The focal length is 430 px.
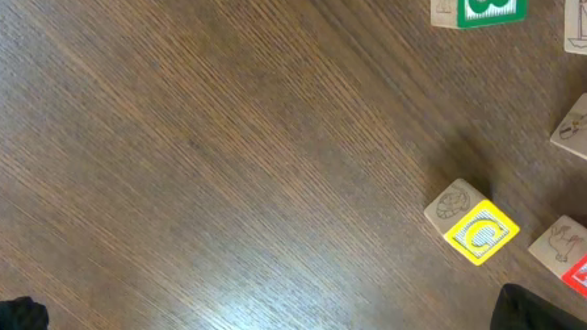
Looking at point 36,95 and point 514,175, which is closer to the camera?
point 36,95

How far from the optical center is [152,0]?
0.206 meters

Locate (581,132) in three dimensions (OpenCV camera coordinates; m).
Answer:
(0.147, -0.017, 0.231)

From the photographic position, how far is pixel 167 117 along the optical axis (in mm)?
228

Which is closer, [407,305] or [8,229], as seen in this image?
[8,229]

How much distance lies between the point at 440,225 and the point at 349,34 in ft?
0.372

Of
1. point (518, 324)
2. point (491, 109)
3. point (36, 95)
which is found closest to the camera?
point (518, 324)

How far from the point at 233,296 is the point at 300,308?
0.044 metres

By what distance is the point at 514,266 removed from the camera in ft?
0.913

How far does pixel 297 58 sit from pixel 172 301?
171mm

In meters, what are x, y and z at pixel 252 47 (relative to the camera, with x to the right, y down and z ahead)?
(-0.021, -0.060, 0.219)

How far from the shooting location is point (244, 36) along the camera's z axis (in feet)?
0.709

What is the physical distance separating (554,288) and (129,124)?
0.283 meters

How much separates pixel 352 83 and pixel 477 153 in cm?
8.3

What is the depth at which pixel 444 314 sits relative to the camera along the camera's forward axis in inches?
11.34

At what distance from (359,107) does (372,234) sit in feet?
0.260

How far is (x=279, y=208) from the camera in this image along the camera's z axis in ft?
0.825

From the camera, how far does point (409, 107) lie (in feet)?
0.776

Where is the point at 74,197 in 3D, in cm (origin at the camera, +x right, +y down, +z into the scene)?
(-12.8, 1.9, 23.9)

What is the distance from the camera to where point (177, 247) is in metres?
0.256

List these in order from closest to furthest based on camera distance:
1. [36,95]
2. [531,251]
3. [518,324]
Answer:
[518,324]
[36,95]
[531,251]

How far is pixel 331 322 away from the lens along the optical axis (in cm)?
28.4
